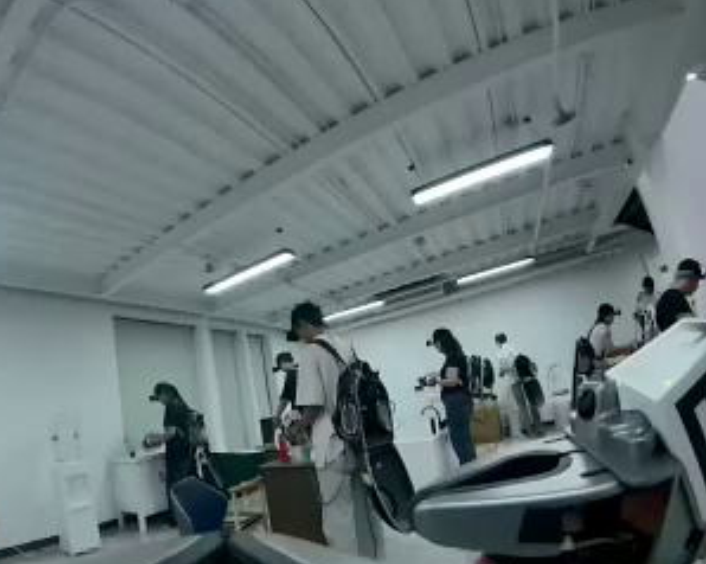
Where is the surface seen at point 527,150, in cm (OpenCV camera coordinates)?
(134.9, -101.4, 282.1)

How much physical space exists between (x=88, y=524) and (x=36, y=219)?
281.7 centimetres

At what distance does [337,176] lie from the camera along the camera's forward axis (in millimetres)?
3212

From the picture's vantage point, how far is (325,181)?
3.216 meters

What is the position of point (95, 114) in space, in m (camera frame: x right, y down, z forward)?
(-1.401, -1.080, 1.715)

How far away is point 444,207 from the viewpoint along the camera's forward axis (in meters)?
4.260

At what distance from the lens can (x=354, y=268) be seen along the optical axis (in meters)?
5.404

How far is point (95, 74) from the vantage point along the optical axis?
1.497 m

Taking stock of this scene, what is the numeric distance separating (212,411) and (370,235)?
3276mm

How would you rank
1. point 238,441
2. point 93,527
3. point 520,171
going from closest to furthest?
1. point 93,527
2. point 520,171
3. point 238,441

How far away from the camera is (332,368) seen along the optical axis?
74.02 inches

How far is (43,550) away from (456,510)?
394.6cm

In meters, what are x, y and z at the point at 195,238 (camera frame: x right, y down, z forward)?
(-1.358, -0.434, 2.993)

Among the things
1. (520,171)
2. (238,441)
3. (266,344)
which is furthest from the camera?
(266,344)

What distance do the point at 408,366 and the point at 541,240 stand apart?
9.007 feet

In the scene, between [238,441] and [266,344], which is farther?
[266,344]

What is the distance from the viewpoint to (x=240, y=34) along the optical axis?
5.514 feet

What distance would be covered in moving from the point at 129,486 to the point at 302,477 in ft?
7.762

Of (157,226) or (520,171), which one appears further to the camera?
(520,171)

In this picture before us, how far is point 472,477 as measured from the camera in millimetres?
228

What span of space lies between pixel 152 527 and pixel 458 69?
474.7 cm

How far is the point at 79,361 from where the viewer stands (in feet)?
10.118

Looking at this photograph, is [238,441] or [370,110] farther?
[238,441]
